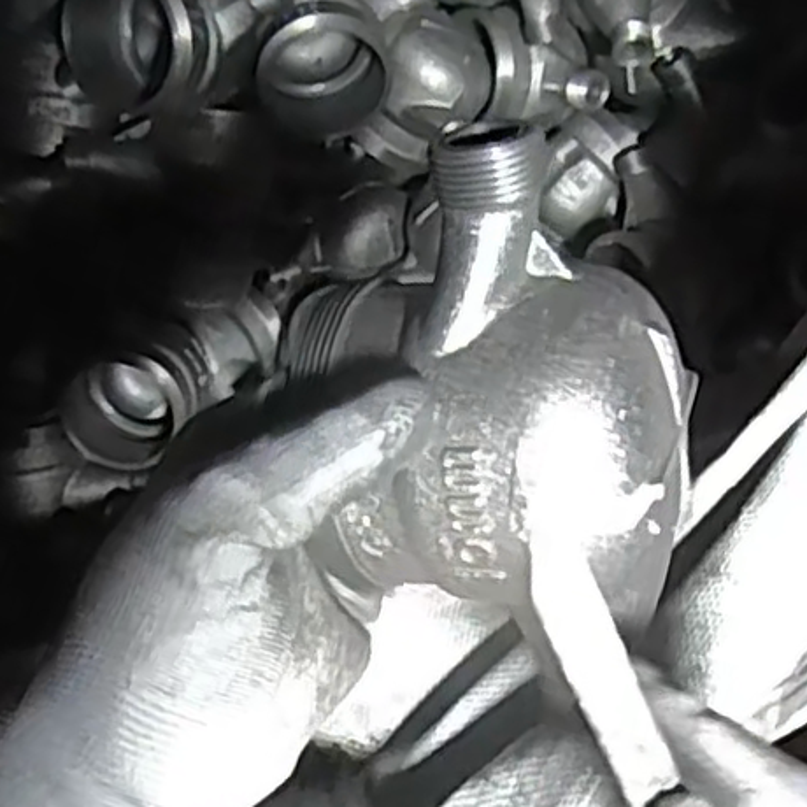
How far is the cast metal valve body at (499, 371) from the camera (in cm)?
25.7
